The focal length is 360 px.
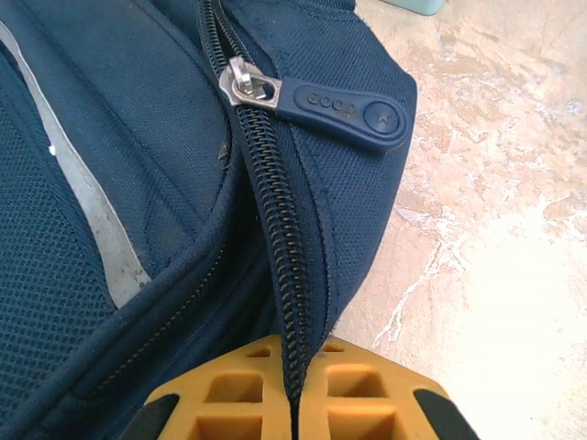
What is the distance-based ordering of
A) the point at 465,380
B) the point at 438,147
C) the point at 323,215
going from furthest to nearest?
the point at 438,147 → the point at 465,380 → the point at 323,215

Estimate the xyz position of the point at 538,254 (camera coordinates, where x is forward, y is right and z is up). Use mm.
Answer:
(157, 109, -15)

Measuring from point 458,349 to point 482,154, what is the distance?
0.326 ft

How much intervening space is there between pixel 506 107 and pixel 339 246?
0.170m

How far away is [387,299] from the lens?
15.3 cm

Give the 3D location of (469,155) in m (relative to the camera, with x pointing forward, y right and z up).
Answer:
(0.183, 0.091, 0.033)

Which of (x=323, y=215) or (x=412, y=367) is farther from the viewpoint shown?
(x=412, y=367)

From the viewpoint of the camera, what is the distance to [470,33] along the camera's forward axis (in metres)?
0.223

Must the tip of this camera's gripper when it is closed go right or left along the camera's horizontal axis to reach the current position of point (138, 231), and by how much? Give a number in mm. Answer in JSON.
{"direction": "left", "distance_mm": 43}

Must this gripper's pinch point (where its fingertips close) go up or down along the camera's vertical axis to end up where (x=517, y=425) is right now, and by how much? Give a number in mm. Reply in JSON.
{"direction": "down", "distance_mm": 40}

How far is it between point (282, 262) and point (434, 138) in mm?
149

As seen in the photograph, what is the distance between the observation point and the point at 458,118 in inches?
7.63

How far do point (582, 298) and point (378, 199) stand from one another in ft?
0.390

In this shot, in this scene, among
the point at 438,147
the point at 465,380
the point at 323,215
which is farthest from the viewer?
the point at 438,147

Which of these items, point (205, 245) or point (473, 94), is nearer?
point (205, 245)

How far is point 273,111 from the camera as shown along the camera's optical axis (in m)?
0.087

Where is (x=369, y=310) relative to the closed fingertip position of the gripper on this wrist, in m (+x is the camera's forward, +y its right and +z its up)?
(0.059, 0.031, -0.004)

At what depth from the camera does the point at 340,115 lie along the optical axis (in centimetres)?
8.9

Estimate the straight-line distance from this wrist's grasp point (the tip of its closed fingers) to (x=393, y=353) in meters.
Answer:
0.066

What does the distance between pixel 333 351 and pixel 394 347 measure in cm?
7.7

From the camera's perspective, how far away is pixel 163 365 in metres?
0.096

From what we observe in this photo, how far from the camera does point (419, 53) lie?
0.217 metres

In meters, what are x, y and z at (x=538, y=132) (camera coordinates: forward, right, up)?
(0.186, 0.130, 0.046)

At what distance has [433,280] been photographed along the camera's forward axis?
0.155 metres

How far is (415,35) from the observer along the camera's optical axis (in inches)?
8.85

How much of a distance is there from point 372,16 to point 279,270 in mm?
226

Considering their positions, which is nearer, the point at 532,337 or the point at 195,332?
the point at 195,332
